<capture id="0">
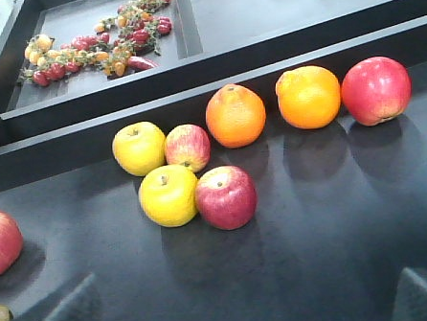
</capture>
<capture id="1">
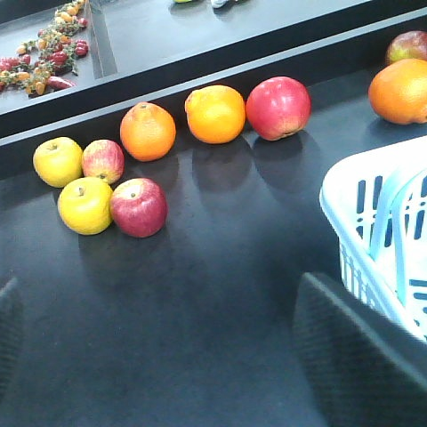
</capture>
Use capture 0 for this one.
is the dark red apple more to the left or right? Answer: Right
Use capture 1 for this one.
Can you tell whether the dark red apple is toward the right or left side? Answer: Right
